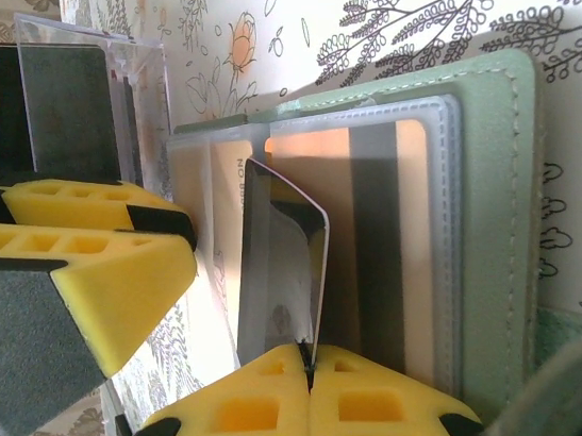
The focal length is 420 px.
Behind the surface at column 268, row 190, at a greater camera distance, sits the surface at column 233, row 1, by 3.1 cm.
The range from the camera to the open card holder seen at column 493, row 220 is 6.5 cm.
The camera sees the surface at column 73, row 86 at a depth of 16.9 cm.
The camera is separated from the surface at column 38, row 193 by 14.8 cm.
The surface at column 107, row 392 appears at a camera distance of 62.4 cm.
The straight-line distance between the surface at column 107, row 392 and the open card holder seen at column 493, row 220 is 68.7 cm.
